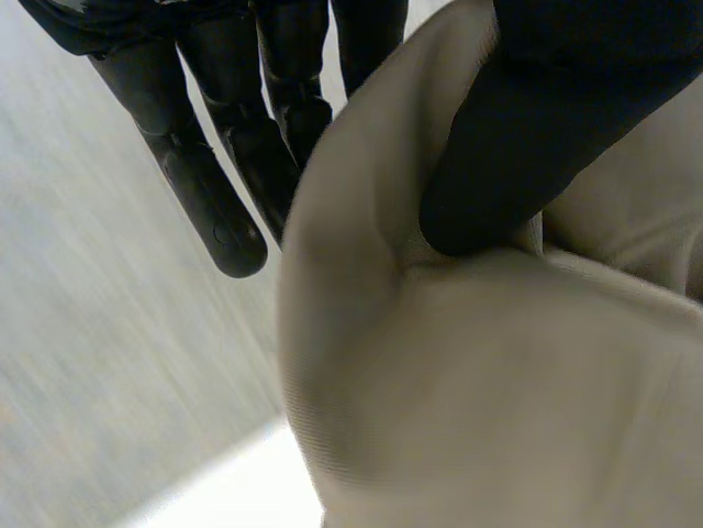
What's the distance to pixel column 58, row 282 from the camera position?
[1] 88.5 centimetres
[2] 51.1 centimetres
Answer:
[2]
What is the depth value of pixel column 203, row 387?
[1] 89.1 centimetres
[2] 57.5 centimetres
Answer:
[2]
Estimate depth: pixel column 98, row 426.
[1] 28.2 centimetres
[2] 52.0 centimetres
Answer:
[2]
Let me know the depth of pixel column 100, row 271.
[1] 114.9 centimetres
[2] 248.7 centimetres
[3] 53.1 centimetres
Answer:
[3]
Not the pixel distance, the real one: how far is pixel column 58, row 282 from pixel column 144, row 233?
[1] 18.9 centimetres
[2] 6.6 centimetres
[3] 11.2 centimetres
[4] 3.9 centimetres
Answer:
[3]
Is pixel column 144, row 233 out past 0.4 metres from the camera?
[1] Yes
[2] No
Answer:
[1]
